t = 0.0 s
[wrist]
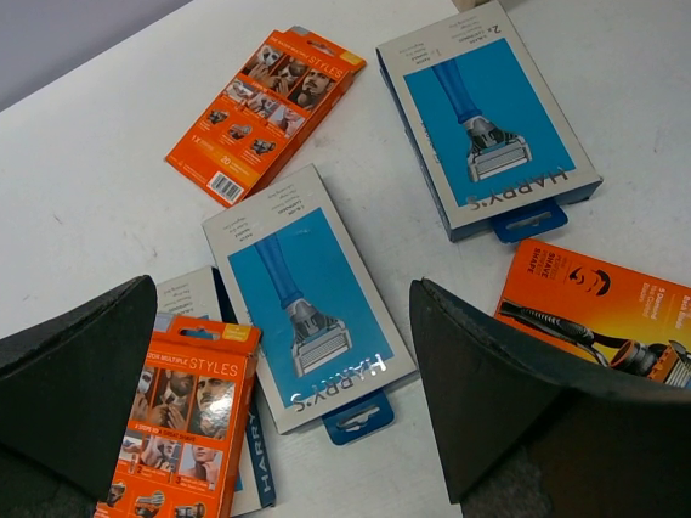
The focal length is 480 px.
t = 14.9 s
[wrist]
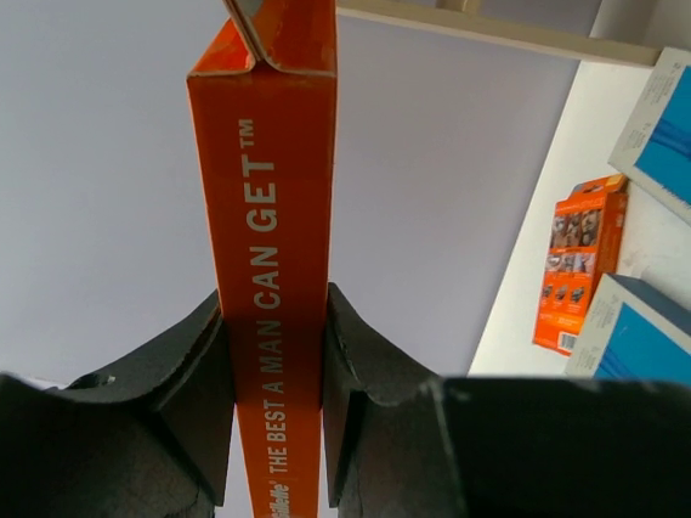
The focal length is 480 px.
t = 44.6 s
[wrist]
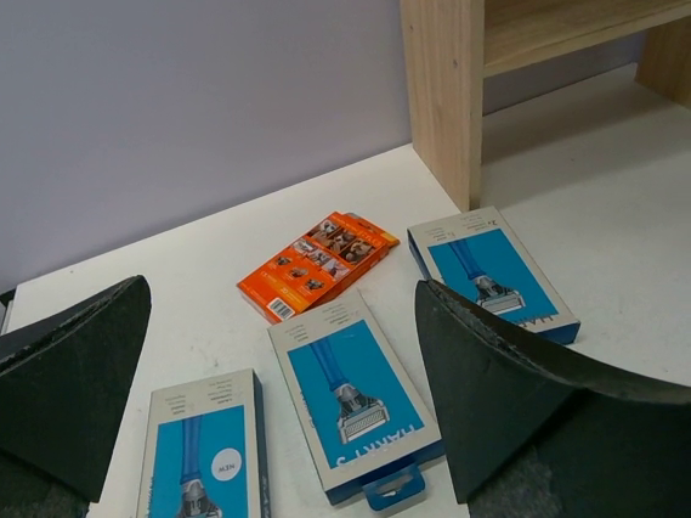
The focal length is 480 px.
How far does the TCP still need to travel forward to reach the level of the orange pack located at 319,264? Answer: 26.4cm ahead.
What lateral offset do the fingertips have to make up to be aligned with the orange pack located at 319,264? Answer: Just about 2.6cm to the right.
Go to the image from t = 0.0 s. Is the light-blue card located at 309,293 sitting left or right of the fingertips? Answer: right
